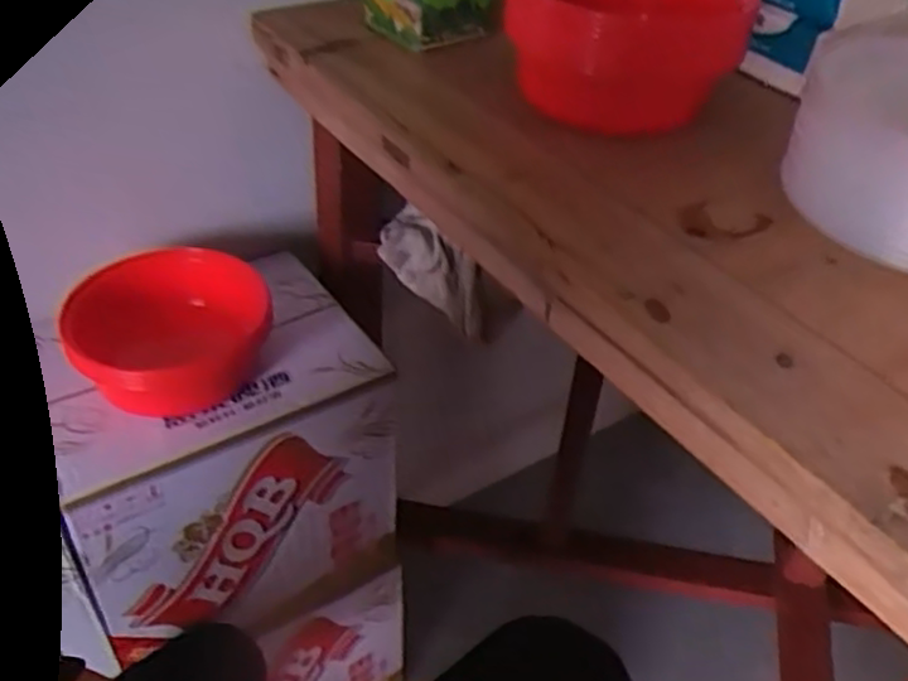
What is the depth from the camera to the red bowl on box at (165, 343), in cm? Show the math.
Edge pixels: (57, 327), (271, 327)
Actual size parallel to the image plane: about 19.0 cm
Size in pixels = 271 - 57 = 214 px
Focal length: about 860 px
Depth = focal length * actual size / size in pixels = 860 * 19.0 / 214 = 76.4 cm
